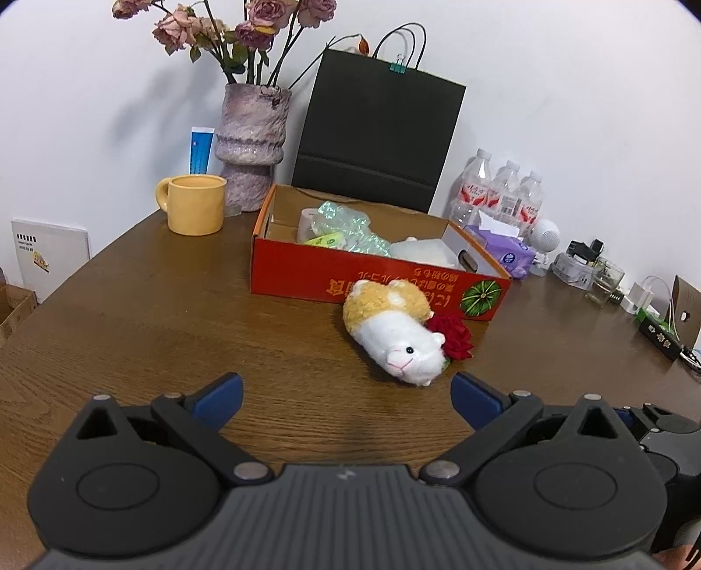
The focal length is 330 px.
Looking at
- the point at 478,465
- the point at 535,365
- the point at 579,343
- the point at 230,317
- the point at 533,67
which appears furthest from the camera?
the point at 533,67

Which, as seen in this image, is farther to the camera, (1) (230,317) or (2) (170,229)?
(2) (170,229)

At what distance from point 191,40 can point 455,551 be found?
0.568m

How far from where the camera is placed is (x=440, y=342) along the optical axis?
0.290 m

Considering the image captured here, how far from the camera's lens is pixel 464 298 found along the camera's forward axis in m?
0.405

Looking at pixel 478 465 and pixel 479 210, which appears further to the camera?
pixel 479 210

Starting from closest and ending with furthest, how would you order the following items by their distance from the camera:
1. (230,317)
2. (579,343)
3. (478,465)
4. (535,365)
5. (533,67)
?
(478,465), (230,317), (535,365), (579,343), (533,67)

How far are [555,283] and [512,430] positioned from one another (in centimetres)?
77.5

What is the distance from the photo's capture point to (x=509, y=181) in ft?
2.092

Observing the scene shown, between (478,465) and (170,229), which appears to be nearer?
(478,465)

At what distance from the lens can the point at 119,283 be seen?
0.318 metres

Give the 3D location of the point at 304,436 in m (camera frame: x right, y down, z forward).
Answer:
(-0.032, 0.104, 0.225)

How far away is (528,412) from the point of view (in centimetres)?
8.1

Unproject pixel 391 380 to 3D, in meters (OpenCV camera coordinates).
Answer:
(0.040, 0.080, 0.298)

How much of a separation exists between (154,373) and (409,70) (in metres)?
0.568

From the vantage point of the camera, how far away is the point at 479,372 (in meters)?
0.337

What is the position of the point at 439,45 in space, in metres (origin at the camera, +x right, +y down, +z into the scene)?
(0.190, -0.518, 0.517)

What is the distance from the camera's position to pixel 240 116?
483 mm

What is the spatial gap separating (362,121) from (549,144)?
0.479 m

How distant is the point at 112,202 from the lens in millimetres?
666

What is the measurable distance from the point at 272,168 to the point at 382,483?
687mm

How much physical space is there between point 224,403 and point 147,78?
2.583 ft

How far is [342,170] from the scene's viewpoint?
545 mm
